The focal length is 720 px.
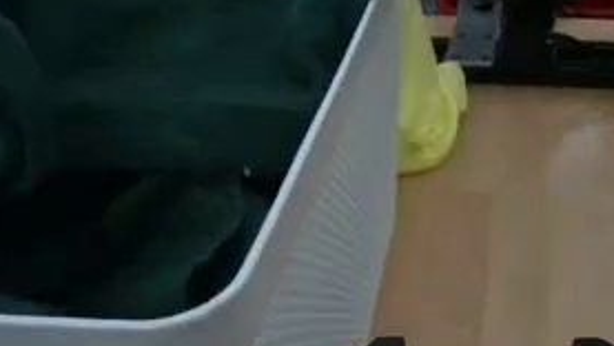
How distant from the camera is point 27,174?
0.311 m

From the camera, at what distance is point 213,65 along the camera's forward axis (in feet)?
1.225

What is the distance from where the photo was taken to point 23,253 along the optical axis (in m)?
0.324

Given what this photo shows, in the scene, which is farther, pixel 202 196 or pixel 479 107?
pixel 479 107

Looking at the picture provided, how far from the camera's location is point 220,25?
0.387 metres

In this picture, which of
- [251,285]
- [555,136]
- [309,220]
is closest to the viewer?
[251,285]

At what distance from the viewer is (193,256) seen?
0.325 m

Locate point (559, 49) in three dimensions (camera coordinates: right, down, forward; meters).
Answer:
(0.274, -0.135, 0.762)

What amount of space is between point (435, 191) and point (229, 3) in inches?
11.84

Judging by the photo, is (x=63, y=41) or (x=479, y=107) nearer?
(x=63, y=41)

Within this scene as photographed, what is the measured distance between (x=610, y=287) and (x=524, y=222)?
0.099m

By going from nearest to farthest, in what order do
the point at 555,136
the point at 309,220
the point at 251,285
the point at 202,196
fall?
the point at 251,285 < the point at 309,220 < the point at 202,196 < the point at 555,136

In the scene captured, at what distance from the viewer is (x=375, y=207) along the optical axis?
1.474ft

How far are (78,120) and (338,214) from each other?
121 mm

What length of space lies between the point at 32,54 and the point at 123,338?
0.540ft

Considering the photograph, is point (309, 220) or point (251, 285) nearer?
point (251, 285)

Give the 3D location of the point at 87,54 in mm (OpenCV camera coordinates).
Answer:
(-99, -54, 360)

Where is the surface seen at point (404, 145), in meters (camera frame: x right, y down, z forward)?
(0.084, -0.023, 0.615)

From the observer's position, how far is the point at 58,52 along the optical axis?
35.6cm

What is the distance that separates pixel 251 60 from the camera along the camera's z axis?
1.229 feet

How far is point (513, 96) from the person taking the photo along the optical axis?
77.3 cm

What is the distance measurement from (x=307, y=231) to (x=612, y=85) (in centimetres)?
59.8

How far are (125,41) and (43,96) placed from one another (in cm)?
6.4
